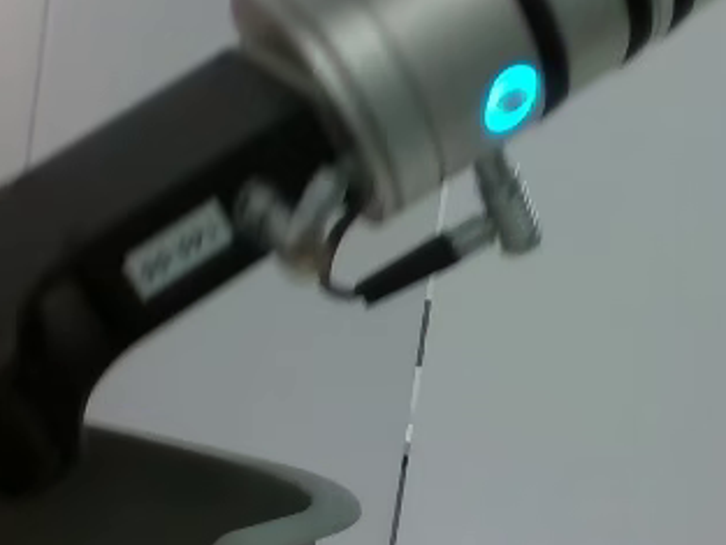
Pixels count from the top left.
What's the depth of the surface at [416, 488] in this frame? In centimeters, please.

88.6 cm

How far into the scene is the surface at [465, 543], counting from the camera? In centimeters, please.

87.5 cm

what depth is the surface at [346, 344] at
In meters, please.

0.797 m

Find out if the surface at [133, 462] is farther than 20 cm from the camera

yes

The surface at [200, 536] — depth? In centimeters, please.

31.7 cm

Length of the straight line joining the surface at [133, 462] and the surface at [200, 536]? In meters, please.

0.026 m

